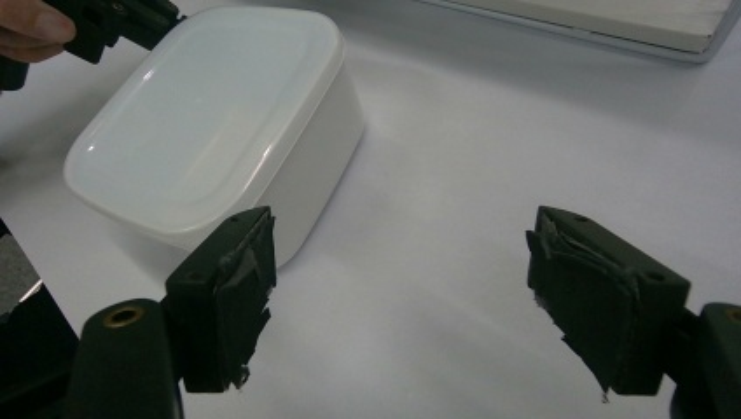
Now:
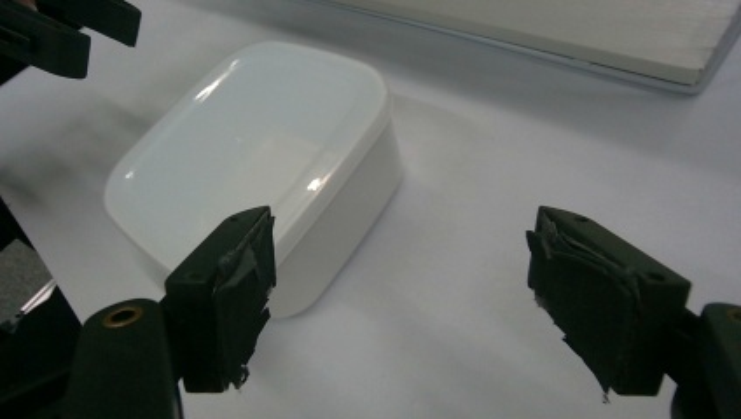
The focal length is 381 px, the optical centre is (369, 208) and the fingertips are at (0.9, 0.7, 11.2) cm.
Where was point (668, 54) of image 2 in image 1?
[674, 21]
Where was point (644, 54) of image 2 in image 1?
[647, 21]
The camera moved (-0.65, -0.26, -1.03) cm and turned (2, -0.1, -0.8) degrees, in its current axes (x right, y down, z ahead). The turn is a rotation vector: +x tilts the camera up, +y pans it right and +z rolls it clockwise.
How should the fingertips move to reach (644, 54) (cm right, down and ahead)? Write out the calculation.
In image 1: (647, 21)
Lens distortion: small
Corrected for the turn = (647, 21) rotated by (-2, 0.1, 0.8) degrees = (646, 41)
Shift in y = 41 - 54 = -13 px
Pixels from centre = 41 - 208 = -167 px
Depth = (focal length * move down - pixels from centre * move ahead) / shift = (381 * (-0.26) - (-167) * (-1.03)) / (-13) = (-99.06 - 172.01) / (-13) = -271.07 / (-13) = 20.9 cm
Right of the camera = (x - centre x) * depth / focal length = (644 - 369) * 20.9 / 381 = 15.1 cm
Down from the camera = (y - centre y) * depth / focal length = (54 - 208) * 20.9 / 381 = -8.4 cm
Offset = (right, down, depth) - fingertips = (15.1, -8.4, 20.9) - (0.9, 0.7, 11.2) = (14.2, -9.1, 9.7) cm
Would closing now pinch that exact spot? no
